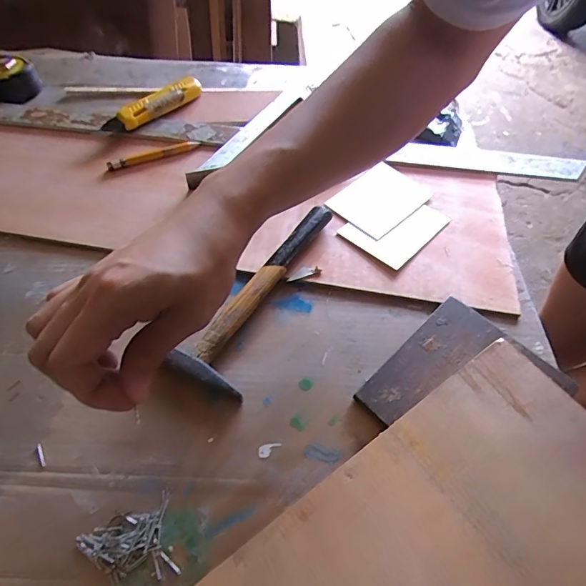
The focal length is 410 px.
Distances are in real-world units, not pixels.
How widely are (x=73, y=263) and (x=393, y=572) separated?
0.34 metres

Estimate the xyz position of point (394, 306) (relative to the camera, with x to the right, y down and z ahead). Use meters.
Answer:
(0.088, 0.011, 0.359)

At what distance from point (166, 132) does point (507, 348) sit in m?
0.42

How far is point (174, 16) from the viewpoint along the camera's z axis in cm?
120.3

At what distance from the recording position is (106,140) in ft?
1.51

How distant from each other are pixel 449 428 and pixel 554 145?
2.11 metres

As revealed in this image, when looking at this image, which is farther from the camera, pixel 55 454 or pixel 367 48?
pixel 367 48

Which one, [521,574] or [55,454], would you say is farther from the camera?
[55,454]

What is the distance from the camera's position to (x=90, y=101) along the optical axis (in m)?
0.53

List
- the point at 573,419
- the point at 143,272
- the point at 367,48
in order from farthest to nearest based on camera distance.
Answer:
the point at 367,48 → the point at 573,419 → the point at 143,272

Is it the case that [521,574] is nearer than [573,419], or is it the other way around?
[521,574]

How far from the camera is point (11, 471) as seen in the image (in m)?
0.27

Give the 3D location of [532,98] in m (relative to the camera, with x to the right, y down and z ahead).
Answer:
(1.140, -0.925, 1.976)

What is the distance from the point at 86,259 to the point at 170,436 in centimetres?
18.7

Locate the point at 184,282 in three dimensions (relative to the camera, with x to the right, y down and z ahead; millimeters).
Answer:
(-58, -6, 220)

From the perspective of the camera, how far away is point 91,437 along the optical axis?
285 mm

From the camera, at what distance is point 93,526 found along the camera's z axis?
25.4 cm

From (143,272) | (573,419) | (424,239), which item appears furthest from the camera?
(424,239)

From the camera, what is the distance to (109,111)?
1.677 feet

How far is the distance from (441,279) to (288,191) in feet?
0.58

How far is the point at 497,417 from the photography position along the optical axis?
273mm

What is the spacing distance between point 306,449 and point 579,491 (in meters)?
0.17

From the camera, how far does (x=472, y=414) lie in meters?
0.27
